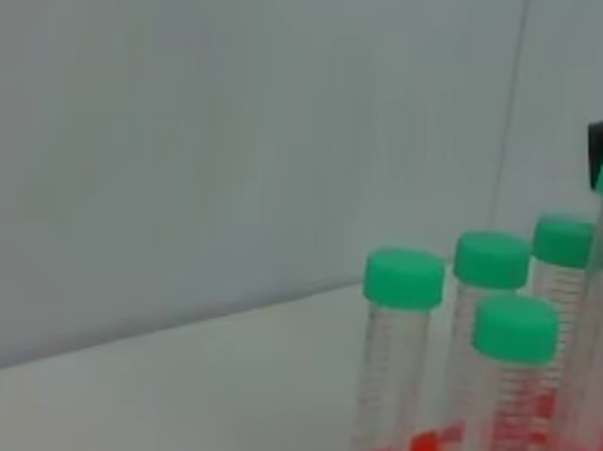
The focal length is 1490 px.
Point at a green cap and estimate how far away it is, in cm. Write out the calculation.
Location: (515, 329)
Edges: (477, 324), (555, 335)
Size in pixels = √((555 − 477)² + (335 − 324)²) = 79 px
True size ≈ 1.9 cm
Depth = focal length × true size ÷ size in pixels = 1490 × 1.9 ÷ 79 = 35.8 cm
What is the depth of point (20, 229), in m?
0.562
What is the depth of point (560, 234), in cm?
43.2
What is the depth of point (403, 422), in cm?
39.9
